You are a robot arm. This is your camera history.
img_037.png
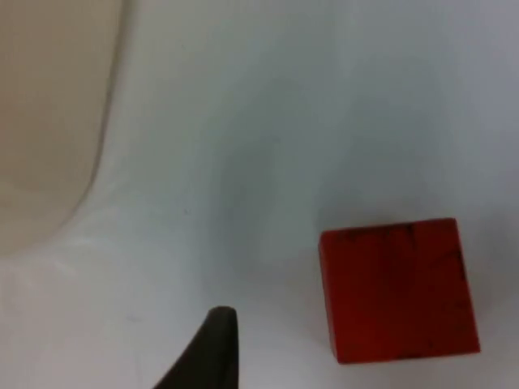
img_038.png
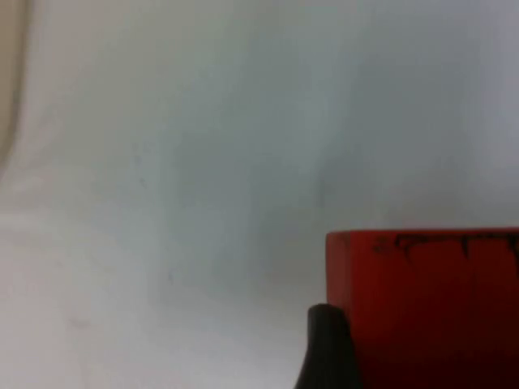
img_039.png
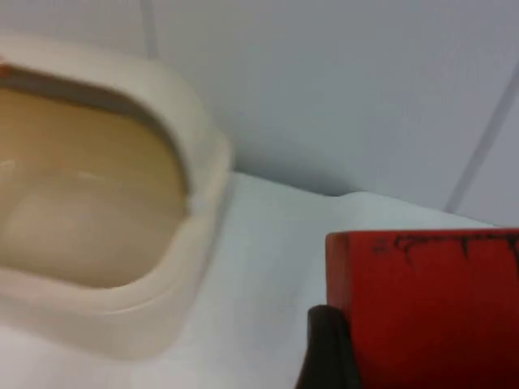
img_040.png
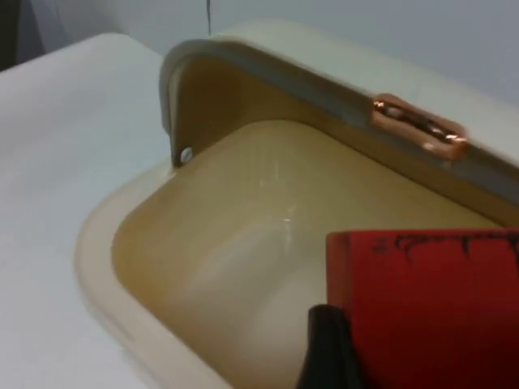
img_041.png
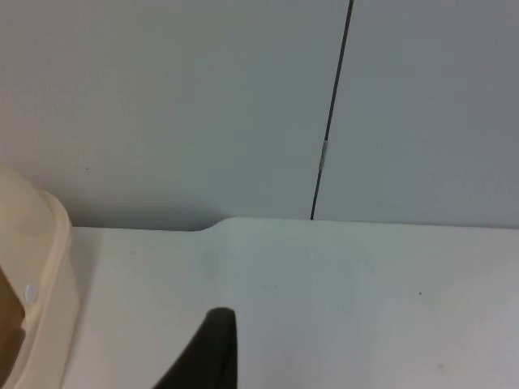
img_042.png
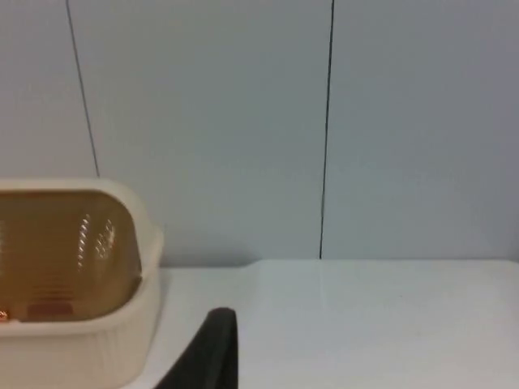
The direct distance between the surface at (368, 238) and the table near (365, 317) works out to 173mm.
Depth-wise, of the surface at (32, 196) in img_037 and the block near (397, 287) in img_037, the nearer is the block near (397, 287) in img_037.
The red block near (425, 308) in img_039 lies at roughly 96mm from the camera.
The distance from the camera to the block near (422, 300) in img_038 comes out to 95mm.
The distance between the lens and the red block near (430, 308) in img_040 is 95mm.
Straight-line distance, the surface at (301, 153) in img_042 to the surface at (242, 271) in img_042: 245mm.
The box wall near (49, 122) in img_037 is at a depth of 238mm.
